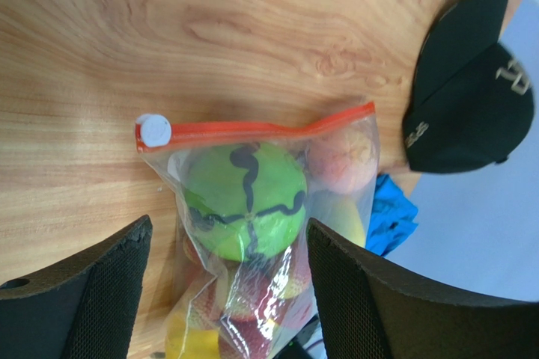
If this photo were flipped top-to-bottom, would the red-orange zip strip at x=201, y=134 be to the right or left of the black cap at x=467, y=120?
left
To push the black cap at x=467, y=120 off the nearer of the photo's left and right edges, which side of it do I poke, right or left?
left
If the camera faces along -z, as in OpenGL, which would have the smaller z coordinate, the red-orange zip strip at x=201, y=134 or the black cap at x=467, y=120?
the black cap
